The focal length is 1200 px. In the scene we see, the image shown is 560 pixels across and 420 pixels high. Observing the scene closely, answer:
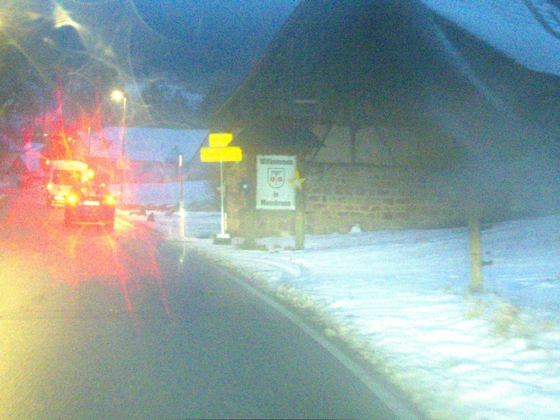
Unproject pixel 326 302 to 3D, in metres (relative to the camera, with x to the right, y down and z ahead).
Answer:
(0.57, 1.14, 14.85)

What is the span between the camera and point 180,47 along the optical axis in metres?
30.7

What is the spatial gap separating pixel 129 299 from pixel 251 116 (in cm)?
1578

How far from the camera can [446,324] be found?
12044 mm

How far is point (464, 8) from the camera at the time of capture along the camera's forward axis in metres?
35.3

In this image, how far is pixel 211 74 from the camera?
101 feet

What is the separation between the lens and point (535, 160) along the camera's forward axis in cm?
3365

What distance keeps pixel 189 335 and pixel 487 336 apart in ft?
9.53

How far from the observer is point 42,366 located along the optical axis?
9854 millimetres

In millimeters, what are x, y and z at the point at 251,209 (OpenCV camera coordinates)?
(-736, -21, 31031)

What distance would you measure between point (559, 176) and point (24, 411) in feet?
83.5

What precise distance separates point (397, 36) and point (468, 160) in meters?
4.01

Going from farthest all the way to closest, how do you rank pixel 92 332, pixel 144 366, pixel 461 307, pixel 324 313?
1. pixel 324 313
2. pixel 461 307
3. pixel 92 332
4. pixel 144 366

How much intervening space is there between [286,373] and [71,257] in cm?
1470

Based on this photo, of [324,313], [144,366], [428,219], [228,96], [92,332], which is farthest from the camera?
[428,219]

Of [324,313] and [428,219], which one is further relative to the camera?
[428,219]

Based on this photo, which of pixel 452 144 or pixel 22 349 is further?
pixel 452 144

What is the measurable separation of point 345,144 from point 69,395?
2615cm

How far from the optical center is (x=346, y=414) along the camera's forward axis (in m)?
8.00

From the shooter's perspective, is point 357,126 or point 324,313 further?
point 357,126

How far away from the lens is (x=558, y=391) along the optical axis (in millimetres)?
8310

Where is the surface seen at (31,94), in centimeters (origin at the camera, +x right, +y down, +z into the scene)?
(-1131, -521, 5435)

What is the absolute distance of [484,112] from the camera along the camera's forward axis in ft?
105
